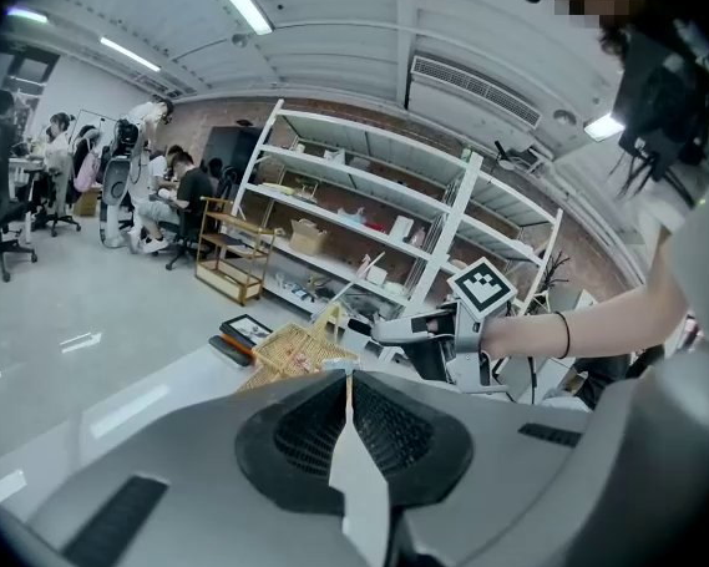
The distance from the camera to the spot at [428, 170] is 5.5 ft.
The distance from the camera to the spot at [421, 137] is 5.9 ft.
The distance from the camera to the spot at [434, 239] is 6.3 ft.
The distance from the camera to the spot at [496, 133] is 4.4 ft.
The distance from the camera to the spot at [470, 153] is 4.1 ft.
